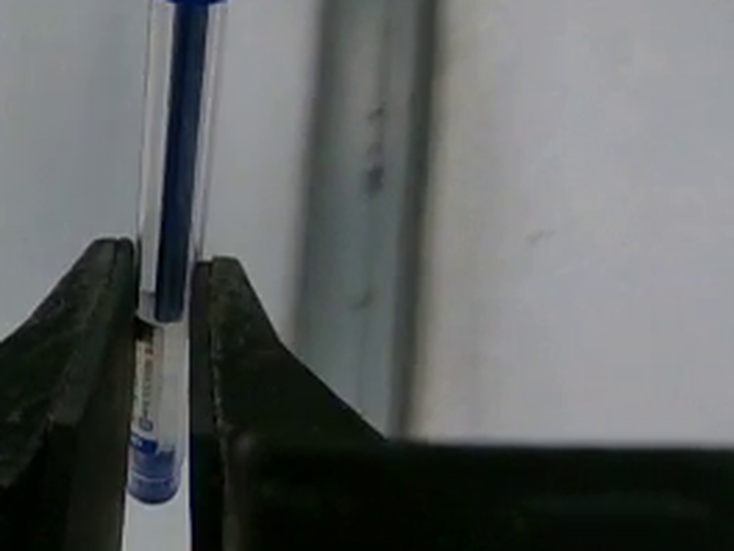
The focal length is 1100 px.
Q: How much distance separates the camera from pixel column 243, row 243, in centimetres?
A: 40.8 centimetres
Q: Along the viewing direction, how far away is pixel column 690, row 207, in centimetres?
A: 48.0 centimetres
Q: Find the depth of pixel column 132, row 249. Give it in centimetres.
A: 14.0 centimetres
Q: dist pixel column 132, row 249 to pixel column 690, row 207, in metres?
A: 0.379 metres
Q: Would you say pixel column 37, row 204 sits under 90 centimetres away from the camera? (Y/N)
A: Y
